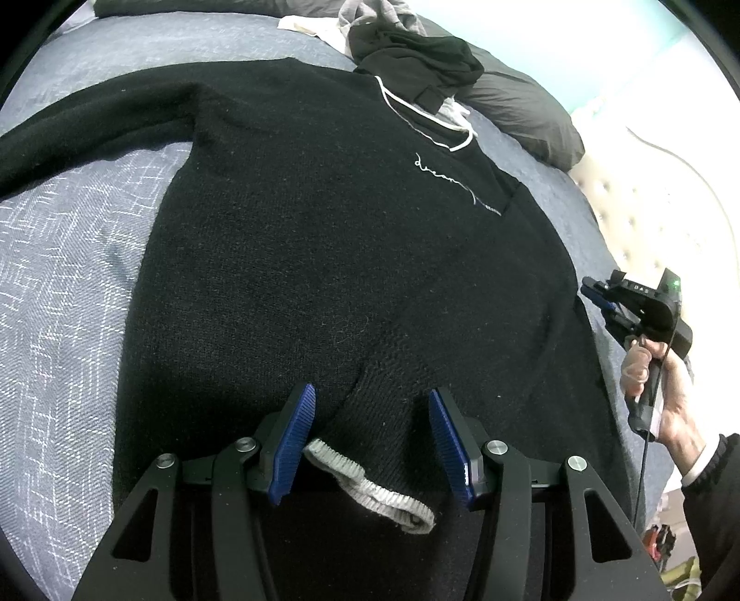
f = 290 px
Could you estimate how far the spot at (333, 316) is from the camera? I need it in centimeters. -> 13.3
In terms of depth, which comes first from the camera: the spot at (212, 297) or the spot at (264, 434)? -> spot at (264, 434)
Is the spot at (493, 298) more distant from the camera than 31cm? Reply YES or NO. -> NO
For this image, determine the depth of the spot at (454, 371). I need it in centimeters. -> 14.9
